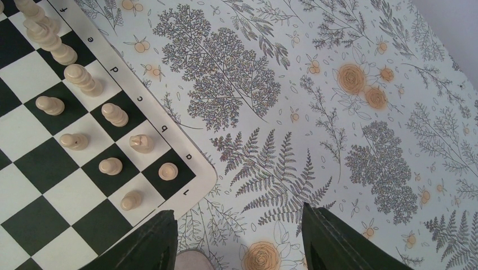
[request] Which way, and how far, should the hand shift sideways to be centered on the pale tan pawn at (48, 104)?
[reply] The sideways correction needed to align the end effector with the pale tan pawn at (48, 104) is 16.9 cm left.
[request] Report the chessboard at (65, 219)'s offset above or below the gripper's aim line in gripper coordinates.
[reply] For the arm to point straight at the chessboard at (65, 219), its up/down shift in the end effector's frame is 8.6 cm down.
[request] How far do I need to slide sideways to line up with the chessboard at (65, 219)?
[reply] The off-center distance of the chessboard from the gripper centerline is 16.0 cm left.
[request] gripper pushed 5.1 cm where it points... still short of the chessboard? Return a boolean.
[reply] True
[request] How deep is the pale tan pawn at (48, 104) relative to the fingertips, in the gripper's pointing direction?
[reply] Along where the gripper points, the separation between its tips and the pale tan pawn at (48, 104) is 12.1 cm.
